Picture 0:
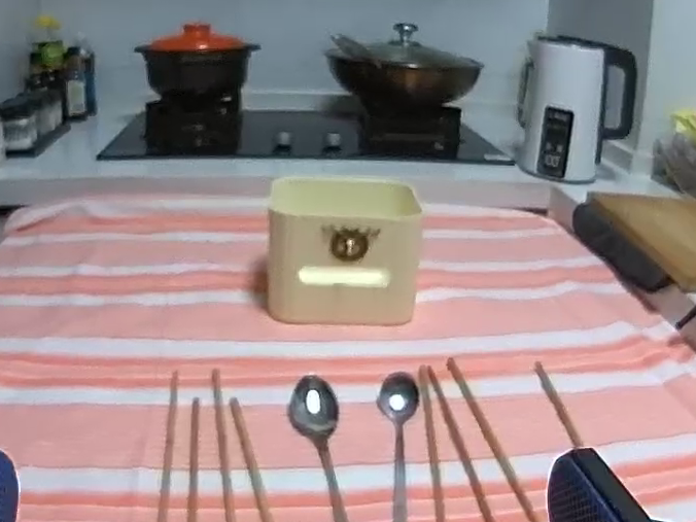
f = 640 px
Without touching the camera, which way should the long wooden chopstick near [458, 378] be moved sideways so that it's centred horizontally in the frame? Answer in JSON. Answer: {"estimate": "left"}
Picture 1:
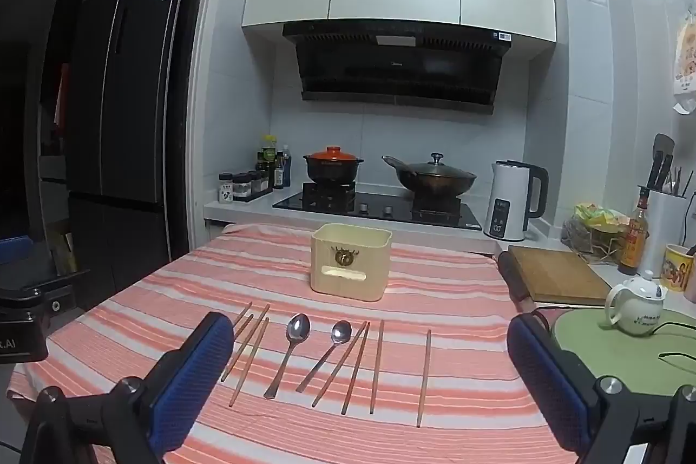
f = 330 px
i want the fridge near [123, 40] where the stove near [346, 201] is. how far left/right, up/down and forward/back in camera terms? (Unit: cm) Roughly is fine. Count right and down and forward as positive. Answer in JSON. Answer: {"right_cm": 97, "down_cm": 70, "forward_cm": 32}
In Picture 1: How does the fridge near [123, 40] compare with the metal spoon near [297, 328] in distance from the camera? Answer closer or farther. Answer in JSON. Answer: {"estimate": "farther"}
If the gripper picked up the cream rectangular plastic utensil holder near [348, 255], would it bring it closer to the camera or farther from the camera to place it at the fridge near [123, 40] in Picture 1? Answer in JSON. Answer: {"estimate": "farther"}
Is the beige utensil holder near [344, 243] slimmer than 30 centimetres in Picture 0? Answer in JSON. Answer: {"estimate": true}
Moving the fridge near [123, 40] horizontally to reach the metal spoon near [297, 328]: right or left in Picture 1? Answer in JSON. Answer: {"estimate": "right"}
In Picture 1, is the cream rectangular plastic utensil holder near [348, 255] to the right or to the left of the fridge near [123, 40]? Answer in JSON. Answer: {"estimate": "right"}
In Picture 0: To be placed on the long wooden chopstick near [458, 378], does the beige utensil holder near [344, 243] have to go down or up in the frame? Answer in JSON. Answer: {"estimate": "down"}
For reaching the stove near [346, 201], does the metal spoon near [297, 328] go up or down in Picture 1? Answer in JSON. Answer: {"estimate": "up"}
